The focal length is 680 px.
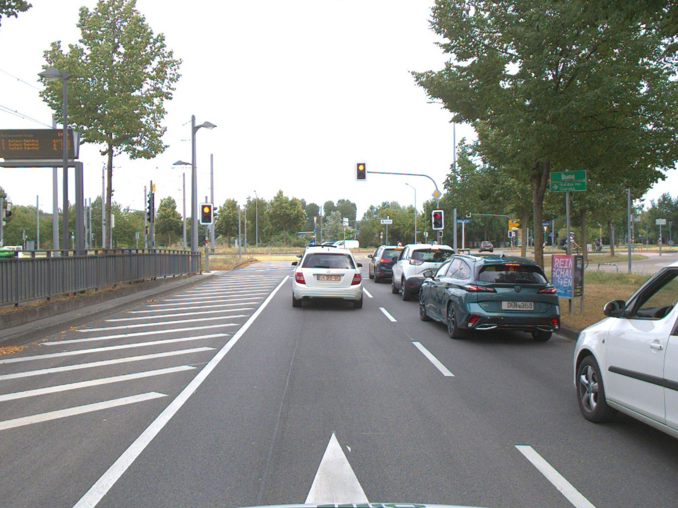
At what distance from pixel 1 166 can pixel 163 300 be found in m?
5.20

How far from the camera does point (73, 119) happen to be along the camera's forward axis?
16.7 meters

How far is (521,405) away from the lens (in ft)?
22.5

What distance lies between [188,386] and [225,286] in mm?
16665

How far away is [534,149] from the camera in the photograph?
16359mm

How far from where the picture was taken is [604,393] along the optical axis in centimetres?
622

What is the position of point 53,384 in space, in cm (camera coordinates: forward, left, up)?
(739, 309, -135)

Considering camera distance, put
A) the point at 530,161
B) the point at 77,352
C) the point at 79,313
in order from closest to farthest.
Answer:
the point at 77,352 → the point at 79,313 → the point at 530,161

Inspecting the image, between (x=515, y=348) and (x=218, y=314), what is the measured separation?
675cm

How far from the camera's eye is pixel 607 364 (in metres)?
6.05

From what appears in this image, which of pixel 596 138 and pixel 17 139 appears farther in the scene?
pixel 596 138

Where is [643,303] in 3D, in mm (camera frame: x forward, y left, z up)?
(5340, -2371, -368)

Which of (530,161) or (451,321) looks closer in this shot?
(451,321)

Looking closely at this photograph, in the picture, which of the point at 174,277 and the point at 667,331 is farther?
the point at 174,277

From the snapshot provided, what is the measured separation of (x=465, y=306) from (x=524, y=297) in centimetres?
99

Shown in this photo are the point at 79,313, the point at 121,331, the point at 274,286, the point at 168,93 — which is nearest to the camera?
the point at 121,331

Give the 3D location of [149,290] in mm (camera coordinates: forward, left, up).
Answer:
(19959, 5545, -1006)

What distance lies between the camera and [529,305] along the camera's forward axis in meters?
11.4

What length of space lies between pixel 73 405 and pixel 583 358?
487cm

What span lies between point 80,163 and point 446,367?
10.1 m

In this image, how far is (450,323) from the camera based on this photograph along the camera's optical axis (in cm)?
1228

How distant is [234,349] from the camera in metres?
10.1

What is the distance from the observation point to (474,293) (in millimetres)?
11357
